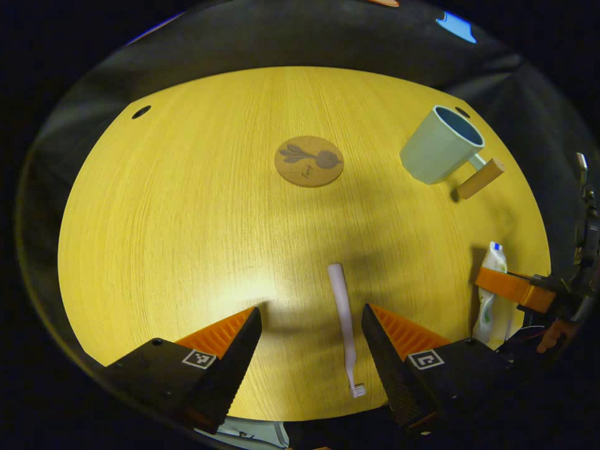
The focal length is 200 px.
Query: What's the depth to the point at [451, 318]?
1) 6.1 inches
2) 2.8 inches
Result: 1
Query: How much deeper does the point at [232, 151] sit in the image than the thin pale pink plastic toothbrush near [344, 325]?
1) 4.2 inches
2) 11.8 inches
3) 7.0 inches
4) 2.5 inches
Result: 4
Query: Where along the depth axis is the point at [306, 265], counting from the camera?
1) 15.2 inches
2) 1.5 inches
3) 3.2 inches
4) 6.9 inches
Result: 4
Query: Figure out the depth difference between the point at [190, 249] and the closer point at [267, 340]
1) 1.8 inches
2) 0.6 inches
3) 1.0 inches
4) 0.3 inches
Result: 3
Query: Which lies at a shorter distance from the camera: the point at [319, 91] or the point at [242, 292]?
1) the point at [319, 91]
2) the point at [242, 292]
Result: 2
